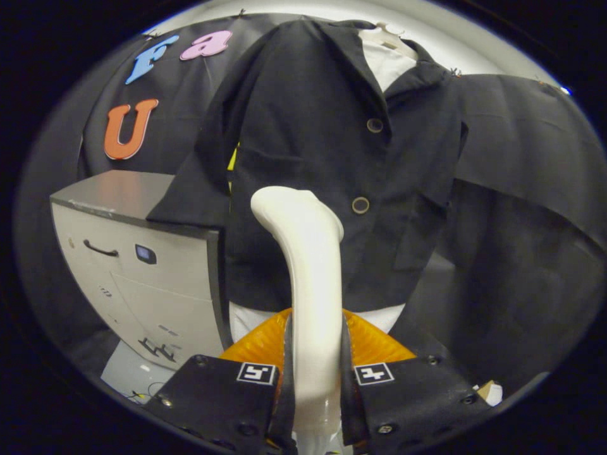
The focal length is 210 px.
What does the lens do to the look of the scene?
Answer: It gives a curved, fisheye look with dark corners.
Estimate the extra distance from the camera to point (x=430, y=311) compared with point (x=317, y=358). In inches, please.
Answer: 27.4 in
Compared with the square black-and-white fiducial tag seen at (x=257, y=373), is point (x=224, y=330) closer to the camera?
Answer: no
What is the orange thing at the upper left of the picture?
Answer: It is a decorative letter U.
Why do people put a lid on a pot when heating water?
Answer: A lid traps heat and steam, so the water boils sooner.
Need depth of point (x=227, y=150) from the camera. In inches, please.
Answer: 11.4 in
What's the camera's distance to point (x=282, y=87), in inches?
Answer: 7.9 in
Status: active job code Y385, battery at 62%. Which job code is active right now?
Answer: Y385.
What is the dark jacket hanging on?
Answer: A clothes hanger.
